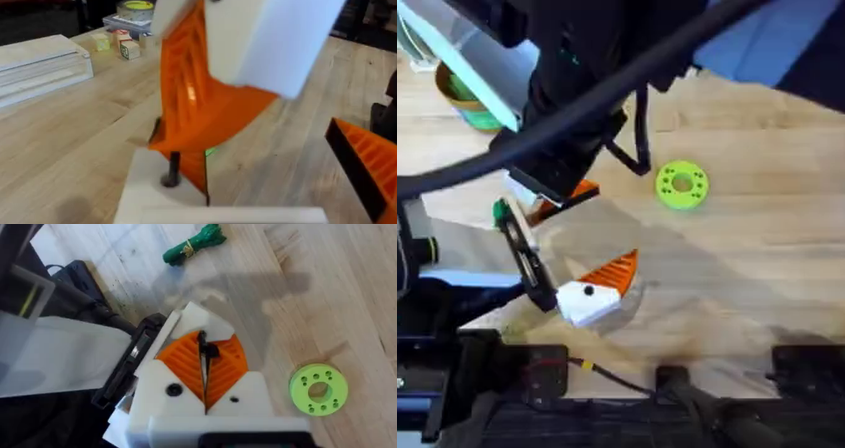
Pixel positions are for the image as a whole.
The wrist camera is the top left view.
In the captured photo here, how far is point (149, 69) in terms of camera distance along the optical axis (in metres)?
0.57

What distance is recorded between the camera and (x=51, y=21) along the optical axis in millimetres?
2960

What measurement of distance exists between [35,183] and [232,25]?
0.34 metres

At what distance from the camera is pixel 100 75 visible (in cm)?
53.7

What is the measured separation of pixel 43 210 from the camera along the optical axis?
298mm

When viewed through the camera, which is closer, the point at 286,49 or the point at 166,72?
the point at 286,49

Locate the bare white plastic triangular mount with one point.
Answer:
(154, 204)

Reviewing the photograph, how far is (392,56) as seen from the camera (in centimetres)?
78.2

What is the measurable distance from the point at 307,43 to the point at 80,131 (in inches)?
15.14

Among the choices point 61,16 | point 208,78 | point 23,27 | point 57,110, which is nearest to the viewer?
point 208,78

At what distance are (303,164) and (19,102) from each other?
47.0 centimetres

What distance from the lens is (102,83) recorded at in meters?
0.52

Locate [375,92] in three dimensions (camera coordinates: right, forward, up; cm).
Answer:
(40.3, 58.9, 4.5)

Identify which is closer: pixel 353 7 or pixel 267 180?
pixel 267 180

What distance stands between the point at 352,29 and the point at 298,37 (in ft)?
5.88

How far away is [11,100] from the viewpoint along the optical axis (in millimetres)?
438

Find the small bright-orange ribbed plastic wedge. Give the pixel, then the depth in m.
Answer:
(208, 113), 0.107 m

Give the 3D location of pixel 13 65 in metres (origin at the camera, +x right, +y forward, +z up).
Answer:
(-0.307, 0.448, 0.078)

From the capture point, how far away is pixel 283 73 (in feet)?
0.30
